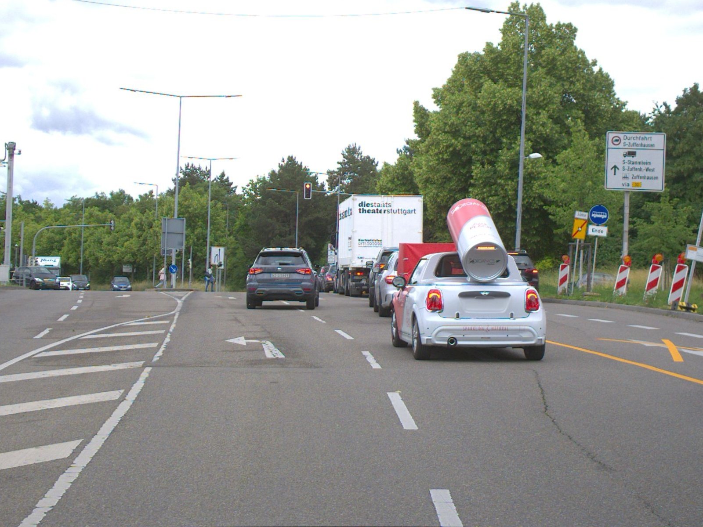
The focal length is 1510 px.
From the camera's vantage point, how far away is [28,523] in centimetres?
793

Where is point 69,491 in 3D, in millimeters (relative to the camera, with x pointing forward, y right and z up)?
(8889, -1671, -1343)

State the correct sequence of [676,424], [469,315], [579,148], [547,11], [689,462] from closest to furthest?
[689,462]
[676,424]
[469,315]
[579,148]
[547,11]

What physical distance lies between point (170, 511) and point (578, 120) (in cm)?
5617

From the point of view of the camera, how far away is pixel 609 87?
212ft

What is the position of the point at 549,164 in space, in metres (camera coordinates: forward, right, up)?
(60.81, 7.99, 3.97)

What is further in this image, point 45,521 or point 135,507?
point 135,507

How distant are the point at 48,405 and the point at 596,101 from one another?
52515 mm

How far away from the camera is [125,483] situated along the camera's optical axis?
9.34 meters

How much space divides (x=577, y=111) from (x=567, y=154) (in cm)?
192

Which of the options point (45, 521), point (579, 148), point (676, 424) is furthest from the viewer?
point (579, 148)

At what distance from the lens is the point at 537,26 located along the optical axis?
6547 cm

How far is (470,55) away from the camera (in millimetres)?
66110

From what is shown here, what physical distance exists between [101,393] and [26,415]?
189cm

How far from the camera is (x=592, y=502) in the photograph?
8.86 m

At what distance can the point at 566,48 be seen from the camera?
63884 mm

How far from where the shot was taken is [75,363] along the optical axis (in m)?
18.0

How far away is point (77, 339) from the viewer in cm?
2249

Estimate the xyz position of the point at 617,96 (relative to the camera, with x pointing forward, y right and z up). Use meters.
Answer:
(64.36, 11.35, 7.07)

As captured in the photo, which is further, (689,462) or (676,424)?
(676,424)

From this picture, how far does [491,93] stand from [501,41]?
7.78 feet

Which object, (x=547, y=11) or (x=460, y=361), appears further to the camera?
(x=547, y=11)

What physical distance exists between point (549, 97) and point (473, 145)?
3722 mm
